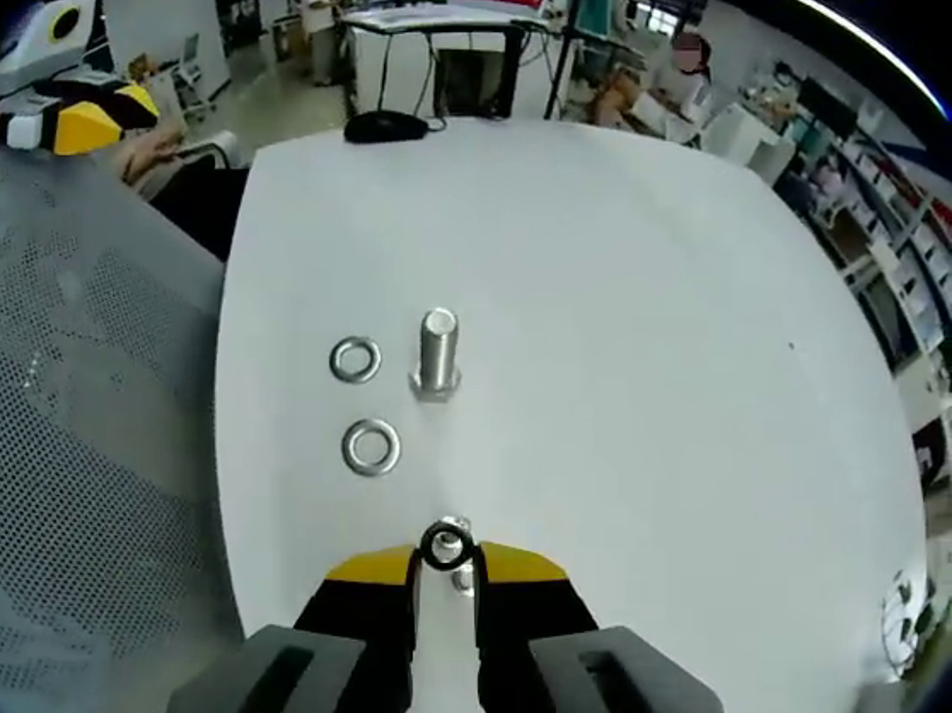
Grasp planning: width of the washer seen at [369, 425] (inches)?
~1.4 inches.
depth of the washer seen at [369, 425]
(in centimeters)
~22.6 centimeters.
